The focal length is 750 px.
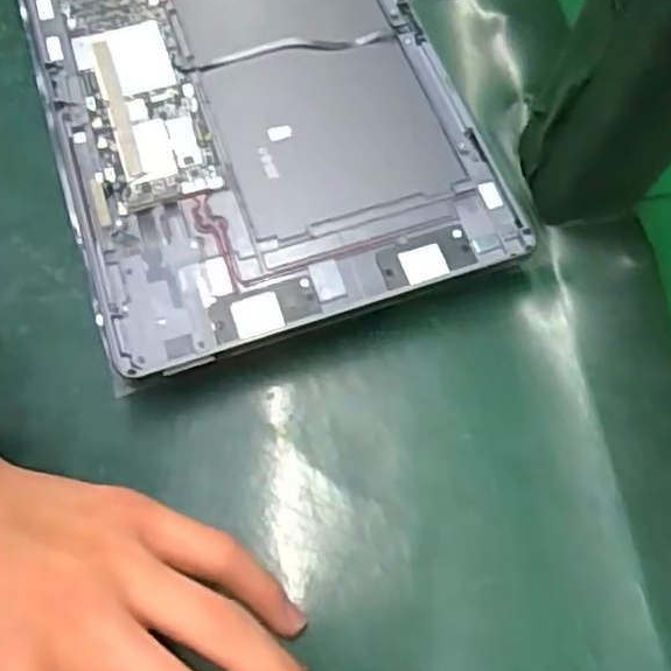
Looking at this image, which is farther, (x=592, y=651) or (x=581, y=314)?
(x=581, y=314)

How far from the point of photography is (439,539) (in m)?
0.278

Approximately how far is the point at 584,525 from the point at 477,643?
0.057 m

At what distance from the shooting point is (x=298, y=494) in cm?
28.4

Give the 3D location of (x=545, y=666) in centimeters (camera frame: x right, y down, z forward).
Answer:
(7.1, 11.1, 26.2)

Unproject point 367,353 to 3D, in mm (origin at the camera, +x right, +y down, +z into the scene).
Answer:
(13, 7, 306)

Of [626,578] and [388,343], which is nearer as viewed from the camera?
[626,578]

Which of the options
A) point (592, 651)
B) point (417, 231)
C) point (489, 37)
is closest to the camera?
point (592, 651)

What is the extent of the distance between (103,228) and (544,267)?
17.7cm

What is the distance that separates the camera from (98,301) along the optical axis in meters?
0.280

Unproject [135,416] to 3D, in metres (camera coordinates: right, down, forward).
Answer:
(-0.077, 0.031, 0.295)

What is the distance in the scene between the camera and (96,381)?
0.973 feet

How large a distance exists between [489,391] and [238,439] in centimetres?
10.0

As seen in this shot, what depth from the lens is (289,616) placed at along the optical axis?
0.858ft

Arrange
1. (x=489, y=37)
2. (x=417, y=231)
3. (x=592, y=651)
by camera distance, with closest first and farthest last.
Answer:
(x=592, y=651) < (x=417, y=231) < (x=489, y=37)

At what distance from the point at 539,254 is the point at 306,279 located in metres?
0.094

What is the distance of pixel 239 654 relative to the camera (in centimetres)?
22.3

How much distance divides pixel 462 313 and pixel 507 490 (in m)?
0.073

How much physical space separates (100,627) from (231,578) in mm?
46

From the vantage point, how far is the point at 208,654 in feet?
0.722

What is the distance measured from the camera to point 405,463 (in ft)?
0.953

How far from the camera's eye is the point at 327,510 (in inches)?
11.13
